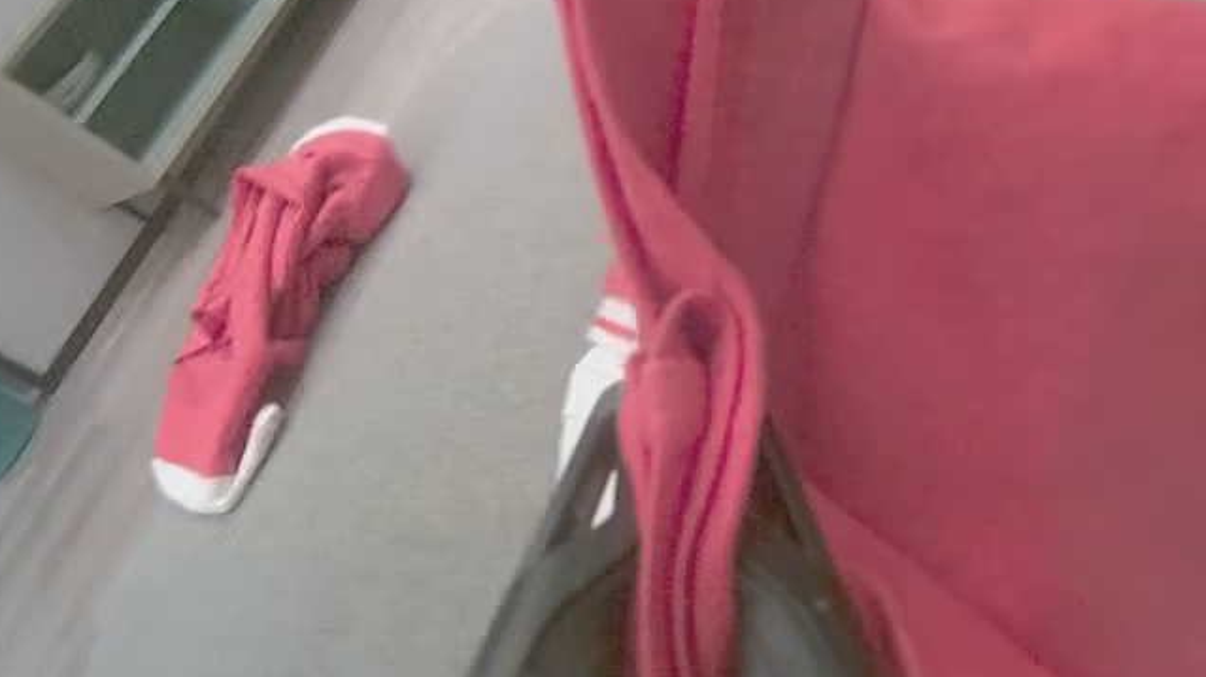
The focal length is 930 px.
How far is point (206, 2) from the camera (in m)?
2.100
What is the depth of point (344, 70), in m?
2.074
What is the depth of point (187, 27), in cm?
207.1
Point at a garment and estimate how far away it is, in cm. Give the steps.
Location: (310, 198)
Opposite edges: (158, 487), (353, 119)
Size in pixels = √((353 - 158)² + (487 - 119)²) = 416 px
True size ≈ 22.5 cm
Depth = focal length × true size / size in pixels = 930 × 22.5 / 416 = 50.3 cm
